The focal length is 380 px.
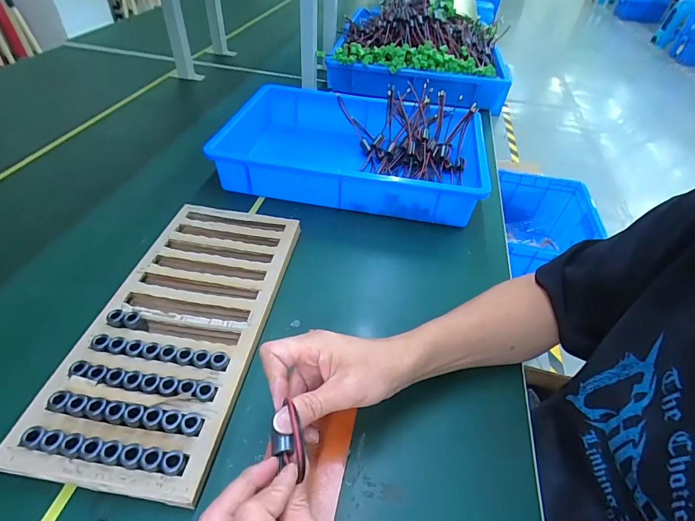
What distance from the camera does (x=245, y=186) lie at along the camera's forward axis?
0.589m

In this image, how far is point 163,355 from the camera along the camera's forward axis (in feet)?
1.228

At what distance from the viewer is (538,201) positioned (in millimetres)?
1252

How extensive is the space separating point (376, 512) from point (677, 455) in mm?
220

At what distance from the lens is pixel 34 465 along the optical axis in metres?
0.309

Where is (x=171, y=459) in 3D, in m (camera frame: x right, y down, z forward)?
(-0.145, 0.163, 0.309)

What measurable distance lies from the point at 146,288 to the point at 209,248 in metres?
0.090

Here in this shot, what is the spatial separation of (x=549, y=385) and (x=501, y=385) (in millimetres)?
168

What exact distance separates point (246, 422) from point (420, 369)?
0.175 metres

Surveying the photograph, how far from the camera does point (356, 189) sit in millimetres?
558

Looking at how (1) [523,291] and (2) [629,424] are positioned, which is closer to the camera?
(2) [629,424]

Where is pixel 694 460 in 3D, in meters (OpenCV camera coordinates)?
(0.199, 0.115, 0.216)

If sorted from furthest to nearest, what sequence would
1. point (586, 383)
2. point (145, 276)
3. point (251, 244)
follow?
point (251, 244) > point (145, 276) > point (586, 383)

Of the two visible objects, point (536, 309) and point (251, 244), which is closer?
point (536, 309)

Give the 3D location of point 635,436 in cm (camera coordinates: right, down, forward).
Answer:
(20.6, 12.6, 26.9)

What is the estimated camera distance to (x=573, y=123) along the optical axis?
7.904 ft

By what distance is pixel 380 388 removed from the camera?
0.309 meters

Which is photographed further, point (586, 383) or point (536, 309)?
point (536, 309)

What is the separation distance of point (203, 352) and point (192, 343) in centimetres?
2.1

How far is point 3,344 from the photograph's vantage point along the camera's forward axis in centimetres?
38.0

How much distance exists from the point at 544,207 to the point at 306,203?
0.975m

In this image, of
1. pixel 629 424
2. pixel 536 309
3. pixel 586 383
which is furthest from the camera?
pixel 536 309

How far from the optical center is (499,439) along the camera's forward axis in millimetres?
375
